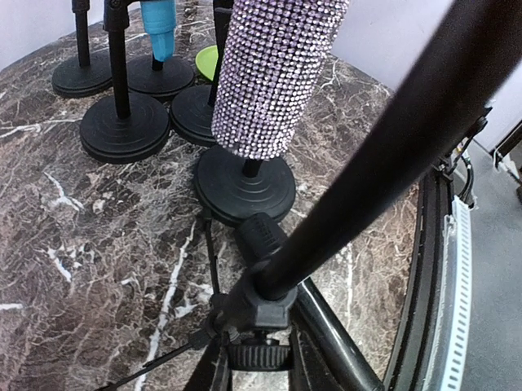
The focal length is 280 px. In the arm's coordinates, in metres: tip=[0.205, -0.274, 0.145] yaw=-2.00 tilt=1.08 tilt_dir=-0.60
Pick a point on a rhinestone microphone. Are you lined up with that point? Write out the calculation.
Rhinestone microphone: at (280, 40)
Spot straight below the gripper: (212, 360)
Gap right in the picture ~ -0.015 m, after correcting for the viewing angle (in raw pixels, the point is right of the landing spot)
Gap up in the picture ~ 0.070 m
Picture right, in the arm's axes = (cos(yaw), sin(yaw)) = (cos(-2.00), sin(-2.00)) = (-0.416, -0.909)
Picture up, in the arm's axes = (-sin(yaw), cos(yaw)) = (0.909, -0.416)
Move = gap right * picture right + gap up * picture up = -0.015 * (-0.416, -0.909) + 0.070 * (0.909, -0.416) = (0.070, -0.015) m
Goal = tip + move = (0.205, -0.274) + (0.070, -0.015) = (0.275, -0.289) m
Distance to move = sqrt(0.070**2 + (-0.015)**2) = 0.072 m
Lined up (within 0.02 m)? 0.072 >= 0.02, so no
